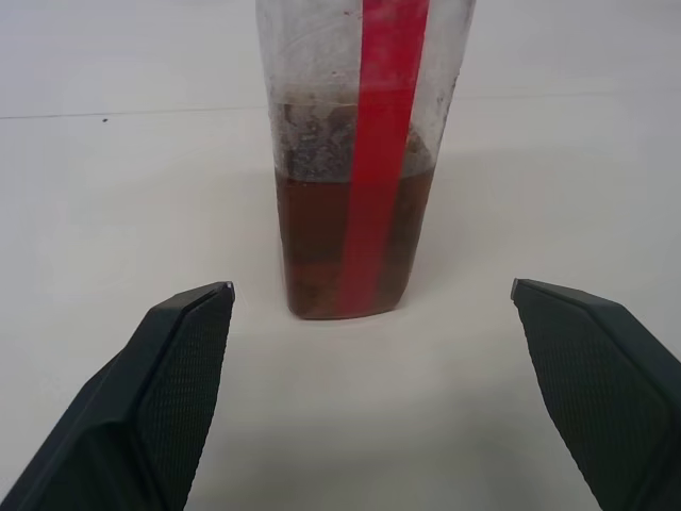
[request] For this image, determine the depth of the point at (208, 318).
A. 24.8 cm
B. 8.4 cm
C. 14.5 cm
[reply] B. 8.4 cm
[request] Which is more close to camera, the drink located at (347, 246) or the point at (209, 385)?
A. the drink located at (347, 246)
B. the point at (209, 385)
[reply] B. the point at (209, 385)
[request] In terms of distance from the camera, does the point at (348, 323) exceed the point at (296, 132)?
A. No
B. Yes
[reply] B. Yes
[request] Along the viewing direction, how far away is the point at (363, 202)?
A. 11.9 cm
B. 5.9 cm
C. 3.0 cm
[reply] A. 11.9 cm
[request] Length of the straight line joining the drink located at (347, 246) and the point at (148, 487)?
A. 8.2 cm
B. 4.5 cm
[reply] A. 8.2 cm
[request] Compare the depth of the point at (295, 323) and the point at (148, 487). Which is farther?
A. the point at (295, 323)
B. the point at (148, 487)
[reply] A. the point at (295, 323)
